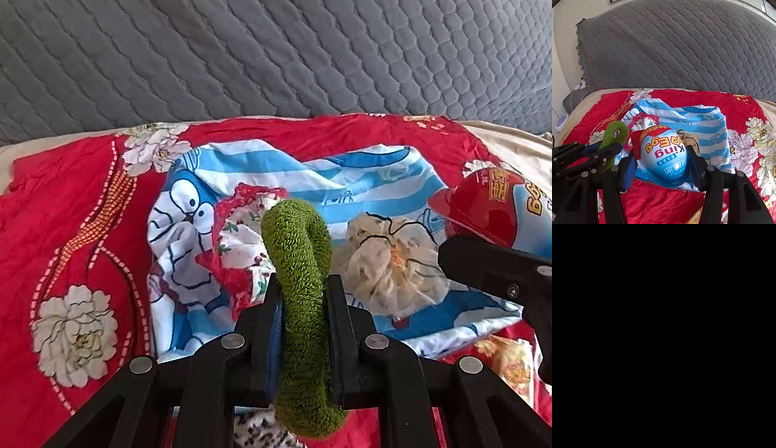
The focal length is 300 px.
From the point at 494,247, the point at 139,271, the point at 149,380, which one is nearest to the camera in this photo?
the point at 149,380

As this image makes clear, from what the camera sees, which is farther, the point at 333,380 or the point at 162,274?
the point at 162,274

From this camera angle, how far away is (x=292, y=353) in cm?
9.6

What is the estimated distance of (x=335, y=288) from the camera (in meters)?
0.107

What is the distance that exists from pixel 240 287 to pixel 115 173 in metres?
0.253

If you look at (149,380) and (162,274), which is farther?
(162,274)

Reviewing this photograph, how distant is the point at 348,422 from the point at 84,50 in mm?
587

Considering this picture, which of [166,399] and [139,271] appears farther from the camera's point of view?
[139,271]

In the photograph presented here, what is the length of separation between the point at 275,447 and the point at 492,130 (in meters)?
0.838

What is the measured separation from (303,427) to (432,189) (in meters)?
0.299

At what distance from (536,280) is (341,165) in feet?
0.837

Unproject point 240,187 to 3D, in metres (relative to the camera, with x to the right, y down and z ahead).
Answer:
(-0.027, -0.027, 0.227)

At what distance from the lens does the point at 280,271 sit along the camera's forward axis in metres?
0.108

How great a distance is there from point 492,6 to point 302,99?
579 mm

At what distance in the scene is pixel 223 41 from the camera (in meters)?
0.426

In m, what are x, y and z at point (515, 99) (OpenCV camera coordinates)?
(0.722, -0.373, 0.652)

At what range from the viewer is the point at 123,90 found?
16.84 inches

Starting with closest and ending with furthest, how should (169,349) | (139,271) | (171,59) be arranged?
(169,349)
(139,271)
(171,59)

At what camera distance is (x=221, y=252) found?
0.706ft

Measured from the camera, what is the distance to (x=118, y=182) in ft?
1.061

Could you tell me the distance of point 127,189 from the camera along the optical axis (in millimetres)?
323

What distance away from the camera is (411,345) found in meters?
0.182

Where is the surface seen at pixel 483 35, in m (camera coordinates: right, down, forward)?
(0.506, -0.466, 0.513)
